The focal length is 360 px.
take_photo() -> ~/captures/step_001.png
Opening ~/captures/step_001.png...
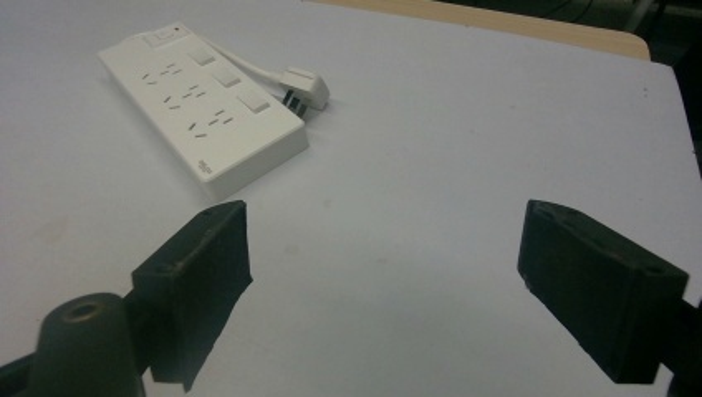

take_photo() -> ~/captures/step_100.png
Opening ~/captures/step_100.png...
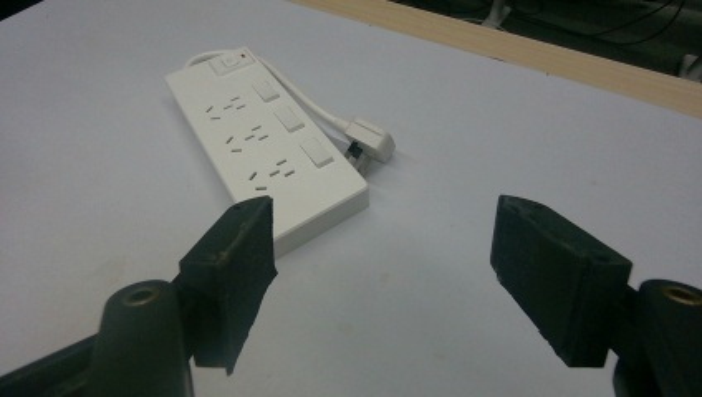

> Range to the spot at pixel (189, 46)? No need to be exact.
16 in
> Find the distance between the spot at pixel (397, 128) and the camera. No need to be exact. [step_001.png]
12 in
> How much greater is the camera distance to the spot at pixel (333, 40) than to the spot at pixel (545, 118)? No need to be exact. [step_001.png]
3 in
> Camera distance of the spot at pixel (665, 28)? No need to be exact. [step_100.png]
53 in
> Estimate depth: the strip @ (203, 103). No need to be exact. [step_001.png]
11 in
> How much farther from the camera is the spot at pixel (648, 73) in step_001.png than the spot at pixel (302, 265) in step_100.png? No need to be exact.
4 in
